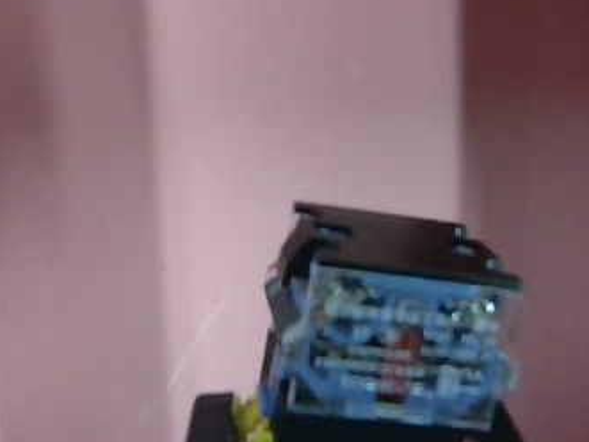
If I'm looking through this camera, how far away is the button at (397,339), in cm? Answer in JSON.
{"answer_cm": 12.6}
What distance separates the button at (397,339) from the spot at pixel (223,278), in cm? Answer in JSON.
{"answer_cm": 14.8}
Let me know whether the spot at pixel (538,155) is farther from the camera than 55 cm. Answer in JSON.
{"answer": false}
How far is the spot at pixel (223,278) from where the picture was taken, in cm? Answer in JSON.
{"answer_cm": 26.9}
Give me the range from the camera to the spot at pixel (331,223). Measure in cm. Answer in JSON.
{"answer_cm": 14.2}
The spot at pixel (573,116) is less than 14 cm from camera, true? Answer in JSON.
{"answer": false}
